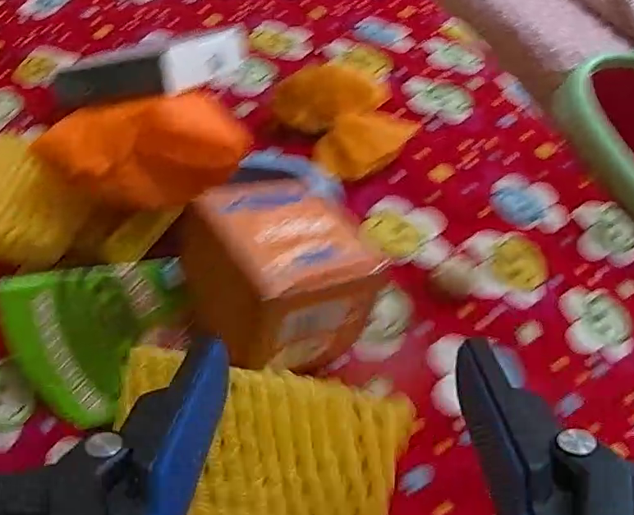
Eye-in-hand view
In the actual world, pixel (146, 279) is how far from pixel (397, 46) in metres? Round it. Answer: ~0.24 metres.
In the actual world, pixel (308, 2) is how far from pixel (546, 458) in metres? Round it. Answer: ~0.34 metres.
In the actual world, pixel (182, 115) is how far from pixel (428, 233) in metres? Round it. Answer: ~0.12 metres.
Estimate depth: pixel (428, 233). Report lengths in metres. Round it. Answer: ~0.22 metres.
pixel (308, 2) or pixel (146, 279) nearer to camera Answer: Pixel (146, 279).
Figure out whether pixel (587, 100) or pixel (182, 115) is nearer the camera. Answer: Pixel (182, 115).
